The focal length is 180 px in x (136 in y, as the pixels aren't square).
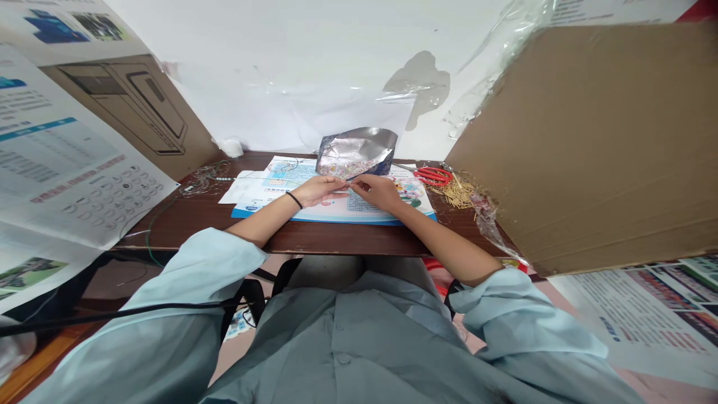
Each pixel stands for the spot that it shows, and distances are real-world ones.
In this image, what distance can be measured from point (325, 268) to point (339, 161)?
0.376 metres

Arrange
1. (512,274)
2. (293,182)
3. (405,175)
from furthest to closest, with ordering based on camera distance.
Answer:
(405,175)
(293,182)
(512,274)

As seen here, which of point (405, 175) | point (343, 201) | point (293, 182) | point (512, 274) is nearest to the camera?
point (512, 274)

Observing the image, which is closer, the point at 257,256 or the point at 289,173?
the point at 257,256

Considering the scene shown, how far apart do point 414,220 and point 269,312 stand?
454 mm

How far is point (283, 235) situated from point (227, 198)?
18.3 centimetres

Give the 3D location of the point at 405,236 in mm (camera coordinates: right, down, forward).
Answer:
(97, 87, 353)

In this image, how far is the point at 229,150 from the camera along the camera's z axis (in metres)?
0.488

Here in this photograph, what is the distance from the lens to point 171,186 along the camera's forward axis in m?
0.403

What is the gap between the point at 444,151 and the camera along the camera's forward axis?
0.545 meters

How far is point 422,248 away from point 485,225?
16.4cm

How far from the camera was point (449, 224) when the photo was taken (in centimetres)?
38.5

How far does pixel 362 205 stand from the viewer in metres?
0.399

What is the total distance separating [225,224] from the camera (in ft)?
1.129

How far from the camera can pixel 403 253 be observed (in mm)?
327

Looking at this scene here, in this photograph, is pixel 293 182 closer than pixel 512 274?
No

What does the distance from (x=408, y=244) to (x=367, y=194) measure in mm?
147

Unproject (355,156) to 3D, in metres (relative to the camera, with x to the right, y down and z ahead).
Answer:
(-0.002, -0.175, 0.511)

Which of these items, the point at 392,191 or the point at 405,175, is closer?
the point at 392,191

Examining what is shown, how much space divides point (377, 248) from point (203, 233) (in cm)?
26.9

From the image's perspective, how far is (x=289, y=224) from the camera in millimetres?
352

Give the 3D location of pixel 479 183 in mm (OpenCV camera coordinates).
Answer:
(305, -63, 443)

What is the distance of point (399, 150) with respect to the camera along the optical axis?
547 mm
